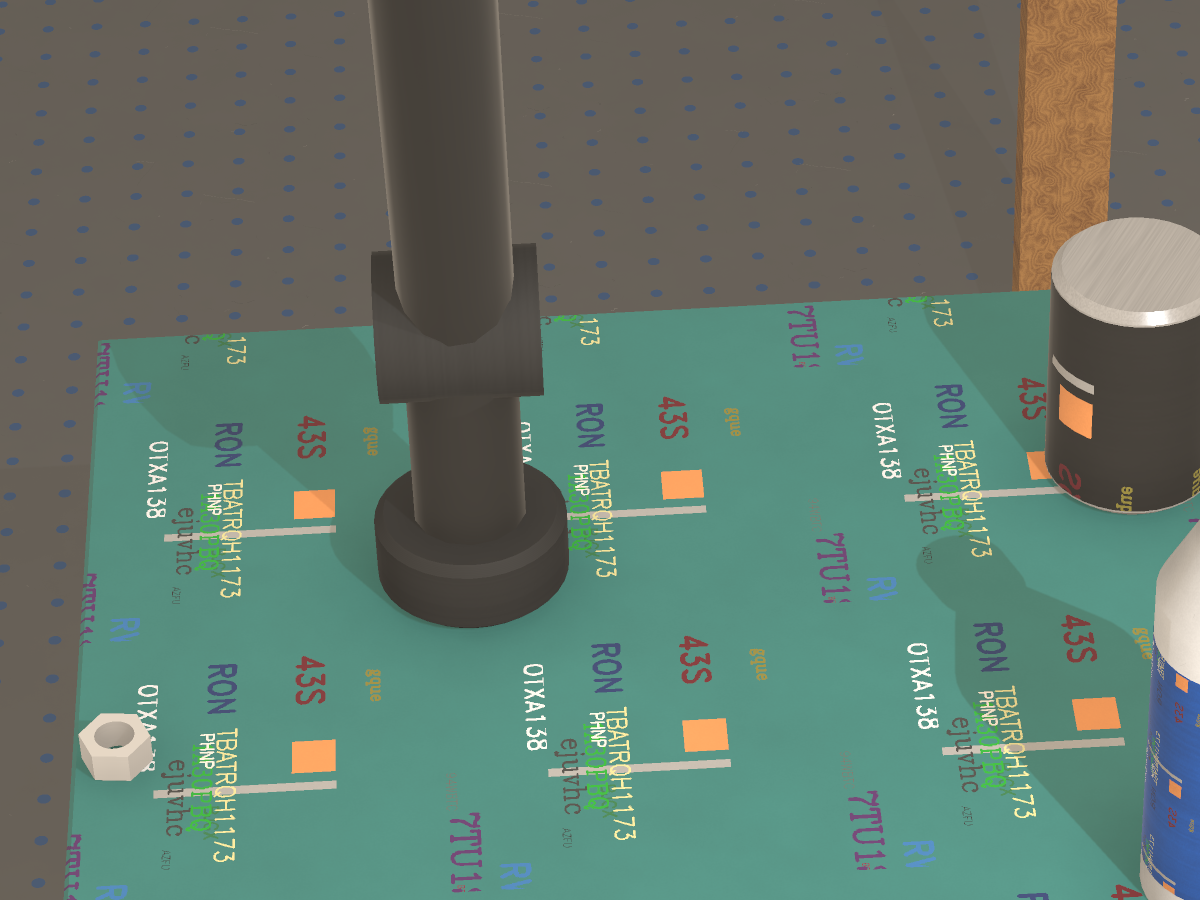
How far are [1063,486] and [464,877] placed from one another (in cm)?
33.9

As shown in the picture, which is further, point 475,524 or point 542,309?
point 542,309

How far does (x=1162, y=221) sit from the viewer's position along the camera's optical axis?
1.979 meters

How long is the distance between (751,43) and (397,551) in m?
1.769

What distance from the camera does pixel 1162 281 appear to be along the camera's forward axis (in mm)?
1947

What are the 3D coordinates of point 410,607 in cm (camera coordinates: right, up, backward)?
(-8.0, -6.6, -195.8)

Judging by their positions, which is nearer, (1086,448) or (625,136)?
(1086,448)

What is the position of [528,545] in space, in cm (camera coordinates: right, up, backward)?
(-3.0, -4.0, -194.4)

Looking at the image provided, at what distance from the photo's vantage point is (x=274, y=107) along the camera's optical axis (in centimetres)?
362.0

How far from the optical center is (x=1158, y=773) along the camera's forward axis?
69.91 inches

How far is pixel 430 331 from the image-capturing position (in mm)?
1867

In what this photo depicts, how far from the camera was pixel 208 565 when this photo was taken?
78.54 inches

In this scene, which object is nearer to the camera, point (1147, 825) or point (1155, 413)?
point (1147, 825)

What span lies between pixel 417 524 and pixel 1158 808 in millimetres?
354

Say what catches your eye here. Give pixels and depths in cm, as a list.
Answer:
- nut [111,736]: 190.5 cm

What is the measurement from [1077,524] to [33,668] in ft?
4.183

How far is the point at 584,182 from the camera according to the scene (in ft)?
11.583

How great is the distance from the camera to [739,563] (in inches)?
78.14
